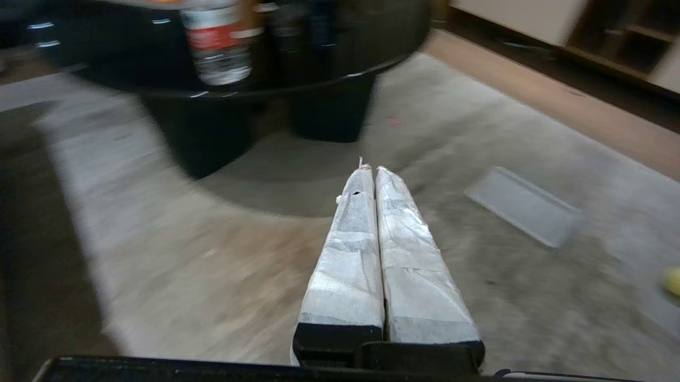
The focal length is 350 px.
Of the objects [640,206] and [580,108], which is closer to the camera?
[640,206]

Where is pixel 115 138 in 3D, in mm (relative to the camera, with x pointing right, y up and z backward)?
(-753, 198, -1144)

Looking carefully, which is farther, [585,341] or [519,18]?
[519,18]

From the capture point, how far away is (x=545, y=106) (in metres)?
1.39

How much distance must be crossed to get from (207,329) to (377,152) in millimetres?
721

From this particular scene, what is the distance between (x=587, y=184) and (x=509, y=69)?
2.500 ft

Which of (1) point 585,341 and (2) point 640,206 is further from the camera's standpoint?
(2) point 640,206

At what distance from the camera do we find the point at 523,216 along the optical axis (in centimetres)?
97.5

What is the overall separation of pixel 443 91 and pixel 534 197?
2.015 ft

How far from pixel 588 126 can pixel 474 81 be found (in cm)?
47.4

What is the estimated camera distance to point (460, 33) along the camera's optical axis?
72.91 inches

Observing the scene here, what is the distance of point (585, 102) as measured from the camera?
1.43 m

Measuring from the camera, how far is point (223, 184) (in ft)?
3.34

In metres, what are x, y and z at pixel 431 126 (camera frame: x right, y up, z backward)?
(0.335, 0.259, -1.255)

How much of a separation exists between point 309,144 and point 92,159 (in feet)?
2.24

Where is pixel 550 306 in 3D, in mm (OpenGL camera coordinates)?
(491, -255, -795)

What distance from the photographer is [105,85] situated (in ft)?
1.87

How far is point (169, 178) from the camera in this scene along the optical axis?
1.03 meters

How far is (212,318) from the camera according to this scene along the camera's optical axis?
748 millimetres

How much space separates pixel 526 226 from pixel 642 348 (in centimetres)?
35.1

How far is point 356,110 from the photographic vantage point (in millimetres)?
1057

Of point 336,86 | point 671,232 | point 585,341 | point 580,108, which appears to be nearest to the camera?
point 336,86

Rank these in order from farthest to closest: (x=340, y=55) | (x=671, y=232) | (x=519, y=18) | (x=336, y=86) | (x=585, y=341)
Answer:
1. (x=519, y=18)
2. (x=671, y=232)
3. (x=585, y=341)
4. (x=340, y=55)
5. (x=336, y=86)
